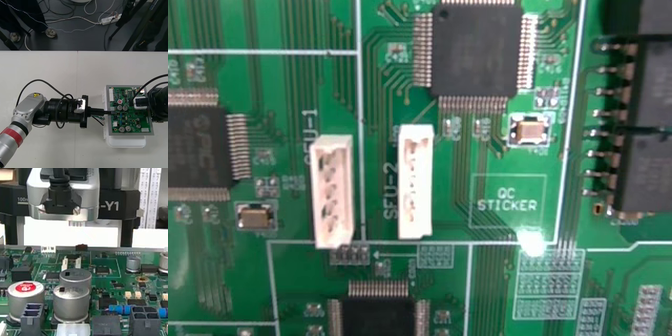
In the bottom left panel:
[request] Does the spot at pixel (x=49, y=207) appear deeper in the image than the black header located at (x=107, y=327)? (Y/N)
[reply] Y.
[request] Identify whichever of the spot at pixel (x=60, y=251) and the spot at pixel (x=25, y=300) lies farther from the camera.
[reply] spot at pixel (x=60, y=251)
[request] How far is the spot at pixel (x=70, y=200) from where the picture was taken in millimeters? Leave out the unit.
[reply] 165
